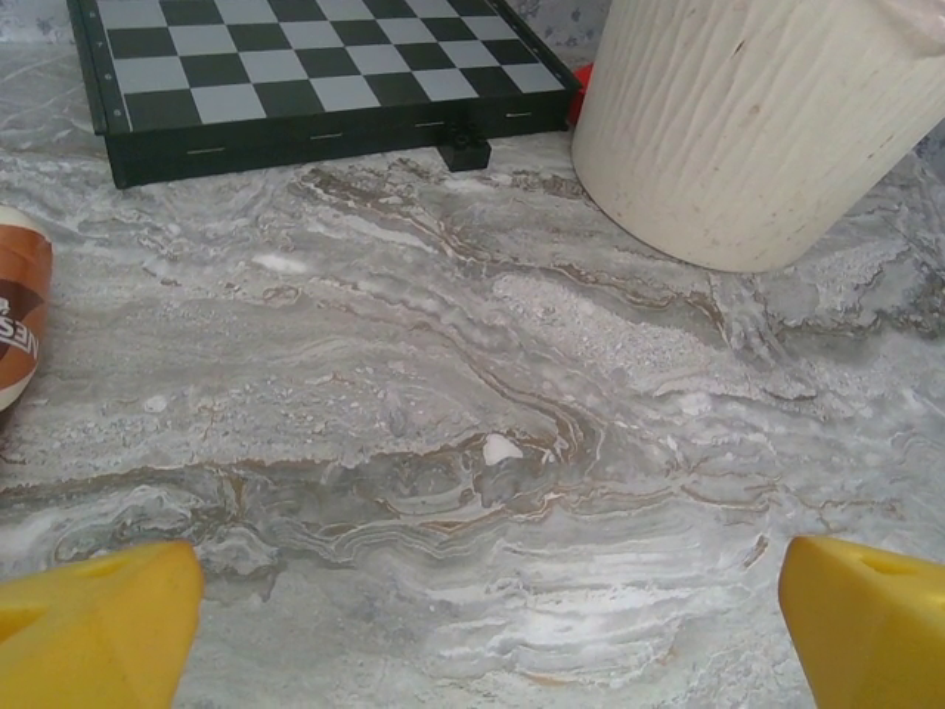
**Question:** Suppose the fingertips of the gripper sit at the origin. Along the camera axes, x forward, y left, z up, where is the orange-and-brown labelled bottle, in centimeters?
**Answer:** (17.9, 21.8, 8.8)

